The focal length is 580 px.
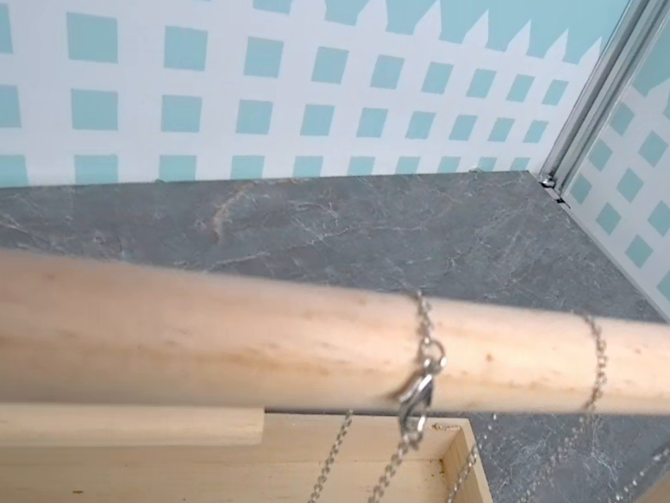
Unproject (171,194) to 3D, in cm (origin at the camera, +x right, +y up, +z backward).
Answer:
(-12.2, 3.8, -49.8)

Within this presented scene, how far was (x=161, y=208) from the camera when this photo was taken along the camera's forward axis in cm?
48.1

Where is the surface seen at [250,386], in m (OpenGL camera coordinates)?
(-0.011, -0.018, -0.082)

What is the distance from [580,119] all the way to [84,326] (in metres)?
0.75

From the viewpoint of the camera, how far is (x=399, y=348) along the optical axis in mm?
87

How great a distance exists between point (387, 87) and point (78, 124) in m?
0.26

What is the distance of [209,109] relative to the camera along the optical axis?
52.1 centimetres

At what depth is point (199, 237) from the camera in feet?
1.54

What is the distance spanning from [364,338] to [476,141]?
2.085 feet

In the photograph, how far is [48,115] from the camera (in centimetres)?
47.3

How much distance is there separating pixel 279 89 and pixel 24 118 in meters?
0.19

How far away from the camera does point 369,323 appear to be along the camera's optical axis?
0.286ft

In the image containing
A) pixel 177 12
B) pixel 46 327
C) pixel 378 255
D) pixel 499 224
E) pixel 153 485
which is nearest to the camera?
pixel 46 327

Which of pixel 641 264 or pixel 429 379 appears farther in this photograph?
pixel 641 264

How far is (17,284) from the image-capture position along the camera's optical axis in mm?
77

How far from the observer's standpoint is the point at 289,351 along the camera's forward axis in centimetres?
8.3

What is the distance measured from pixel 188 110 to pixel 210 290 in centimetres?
45.5

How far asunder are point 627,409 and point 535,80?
0.63m

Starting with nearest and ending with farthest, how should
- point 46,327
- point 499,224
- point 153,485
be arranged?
point 46,327
point 153,485
point 499,224

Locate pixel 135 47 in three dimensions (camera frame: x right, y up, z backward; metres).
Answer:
(-0.134, 0.131, -0.468)

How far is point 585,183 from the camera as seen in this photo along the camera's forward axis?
747mm

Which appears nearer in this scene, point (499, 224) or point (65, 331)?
point (65, 331)

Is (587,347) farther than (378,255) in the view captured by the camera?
No
